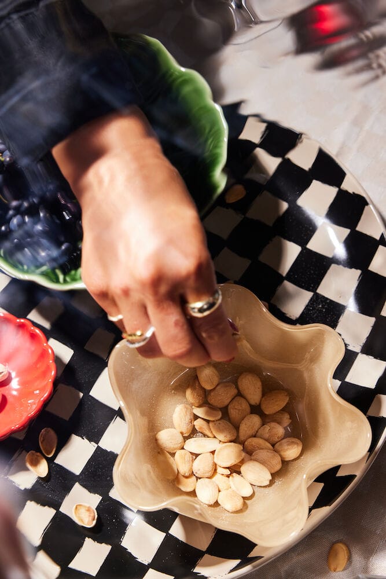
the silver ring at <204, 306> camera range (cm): 41.3
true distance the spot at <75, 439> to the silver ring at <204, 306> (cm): 17.5
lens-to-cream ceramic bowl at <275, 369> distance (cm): 51.9
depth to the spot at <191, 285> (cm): 40.4
